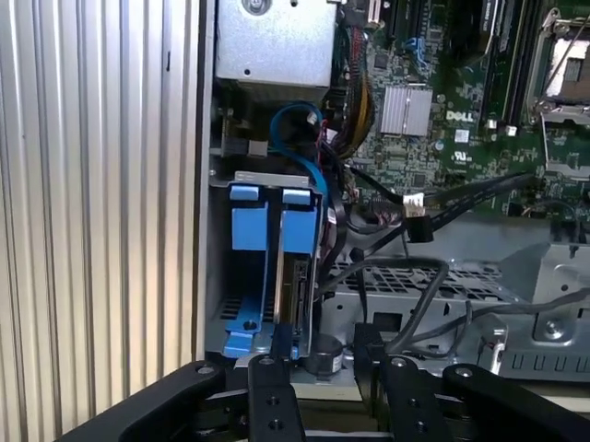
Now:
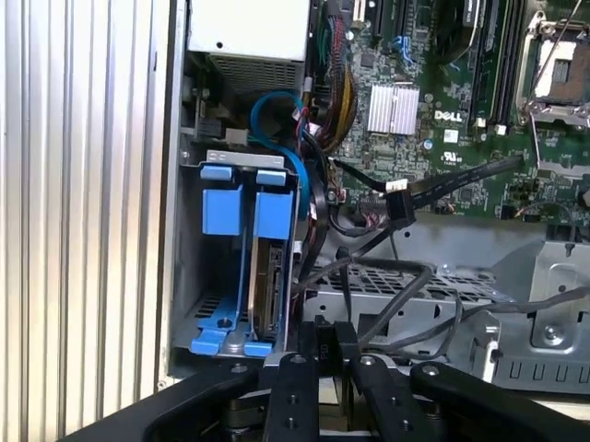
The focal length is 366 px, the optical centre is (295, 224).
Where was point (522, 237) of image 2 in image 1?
[527, 231]
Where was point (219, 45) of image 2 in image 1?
[247, 72]
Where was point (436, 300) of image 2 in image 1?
[446, 299]
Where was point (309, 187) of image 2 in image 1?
[328, 197]
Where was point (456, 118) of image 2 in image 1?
[468, 118]
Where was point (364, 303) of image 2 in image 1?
[379, 303]
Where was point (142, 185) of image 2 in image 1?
[159, 186]
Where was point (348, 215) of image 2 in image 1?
[360, 212]
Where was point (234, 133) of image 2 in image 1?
[255, 145]
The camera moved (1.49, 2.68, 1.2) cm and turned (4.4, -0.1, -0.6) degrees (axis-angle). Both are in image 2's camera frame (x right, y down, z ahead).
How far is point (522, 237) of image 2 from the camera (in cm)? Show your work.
In image 1: (527, 231)
Lens distortion: small
With the camera's turn undone = (527, 231) rotated by (-4.4, 0.1, 0.6) degrees = (529, 262)
Shift in y = 262 - 237 = 25 px
Pixels from centre = 262 - 224 = 38 px
Depth = (focal length × move down - pixels from centre × move ahead) / shift = (366 × 2.68 - 38 × 1.2) / 25 = (980.88 - 45.6) / 25 = 935.28 / 25 = 37.4 cm
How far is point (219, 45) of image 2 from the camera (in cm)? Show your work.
In image 1: (247, 72)
Lens distortion: small
With the camera's turn undone = (247, 72) rotated by (-4.4, 0.1, 0.6) degrees = (250, 104)
Shift in y = 104 - 45 = 59 px
Pixels from centre = 104 - 224 = -120 px
Depth = (focal length × move down - pixels from centre × move ahead) / shift = (366 × 2.68 - (-120) × 1.2) / 59 = (980.88 - (-144)) / 59 = 1124.88 / 59 = 19.1 cm
